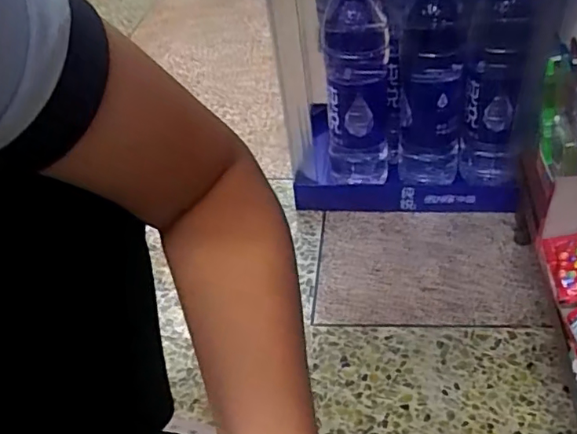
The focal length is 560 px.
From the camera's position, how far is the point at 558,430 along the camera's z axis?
55.2 centimetres

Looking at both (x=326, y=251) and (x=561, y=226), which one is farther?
(x=326, y=251)

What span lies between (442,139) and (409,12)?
0.579 ft

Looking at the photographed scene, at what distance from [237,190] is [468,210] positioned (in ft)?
1.884

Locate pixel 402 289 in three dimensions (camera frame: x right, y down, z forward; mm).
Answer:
(152, 97, 729)

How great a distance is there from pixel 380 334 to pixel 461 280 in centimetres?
13.9

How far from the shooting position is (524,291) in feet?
2.278

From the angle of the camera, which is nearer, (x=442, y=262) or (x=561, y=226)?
(x=561, y=226)

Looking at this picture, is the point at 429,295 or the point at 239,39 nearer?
the point at 429,295

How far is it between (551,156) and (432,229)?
0.236 metres

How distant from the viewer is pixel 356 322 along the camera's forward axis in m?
0.701

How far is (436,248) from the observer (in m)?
0.770

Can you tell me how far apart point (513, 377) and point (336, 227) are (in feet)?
1.123

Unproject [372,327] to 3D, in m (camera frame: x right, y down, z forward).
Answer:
(0.106, 0.140, 0.690)

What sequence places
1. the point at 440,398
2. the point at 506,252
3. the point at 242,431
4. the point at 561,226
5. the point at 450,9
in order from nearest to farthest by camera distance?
the point at 242,431
the point at 561,226
the point at 440,398
the point at 450,9
the point at 506,252

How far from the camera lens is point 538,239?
0.548m

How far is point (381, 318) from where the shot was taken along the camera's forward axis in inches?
27.59

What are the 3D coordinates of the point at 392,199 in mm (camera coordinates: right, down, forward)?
(156, -26, 828)

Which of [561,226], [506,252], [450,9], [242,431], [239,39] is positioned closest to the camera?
[242,431]

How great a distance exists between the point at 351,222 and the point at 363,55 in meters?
0.239

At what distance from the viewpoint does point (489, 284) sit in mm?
712

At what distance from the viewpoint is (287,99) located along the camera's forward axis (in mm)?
809

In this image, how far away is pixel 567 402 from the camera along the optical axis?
1.870ft
